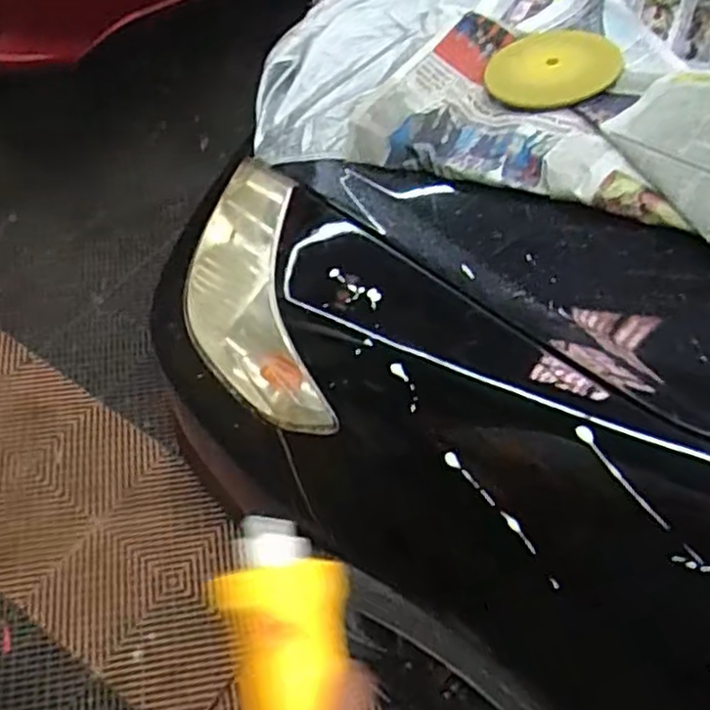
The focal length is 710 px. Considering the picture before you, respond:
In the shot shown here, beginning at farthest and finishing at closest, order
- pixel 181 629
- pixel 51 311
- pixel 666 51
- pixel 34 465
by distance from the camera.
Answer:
pixel 51 311 > pixel 34 465 > pixel 181 629 > pixel 666 51

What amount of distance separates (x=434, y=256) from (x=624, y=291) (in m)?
0.191

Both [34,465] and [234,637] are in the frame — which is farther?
[34,465]

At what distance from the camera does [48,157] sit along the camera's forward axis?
2.034 m

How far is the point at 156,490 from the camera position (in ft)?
4.907

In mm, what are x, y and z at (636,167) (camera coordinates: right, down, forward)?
(269, -179, 683)

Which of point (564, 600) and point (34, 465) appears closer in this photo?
point (564, 600)

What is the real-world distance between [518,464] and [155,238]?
1.363m

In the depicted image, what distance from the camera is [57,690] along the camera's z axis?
127.8cm

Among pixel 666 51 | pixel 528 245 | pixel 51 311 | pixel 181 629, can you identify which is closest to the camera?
pixel 528 245

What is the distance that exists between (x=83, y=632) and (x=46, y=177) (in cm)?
125.4

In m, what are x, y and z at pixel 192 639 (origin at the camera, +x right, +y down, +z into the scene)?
(-0.307, 0.535, 1.345)

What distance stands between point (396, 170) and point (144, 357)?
3.259 feet

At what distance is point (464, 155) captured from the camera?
2.562ft

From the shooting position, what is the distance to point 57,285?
177.5 centimetres

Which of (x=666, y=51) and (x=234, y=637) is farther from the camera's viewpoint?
(x=234, y=637)

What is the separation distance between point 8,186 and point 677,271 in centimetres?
183.4

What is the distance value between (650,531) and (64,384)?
4.258 feet

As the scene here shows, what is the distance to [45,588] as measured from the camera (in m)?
1.373

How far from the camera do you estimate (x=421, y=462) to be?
0.851m

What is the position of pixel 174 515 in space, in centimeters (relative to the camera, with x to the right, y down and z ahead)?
(-37.0, 33.0, 146.3)

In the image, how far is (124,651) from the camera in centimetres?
132.4

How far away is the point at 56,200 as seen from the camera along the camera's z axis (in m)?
1.942
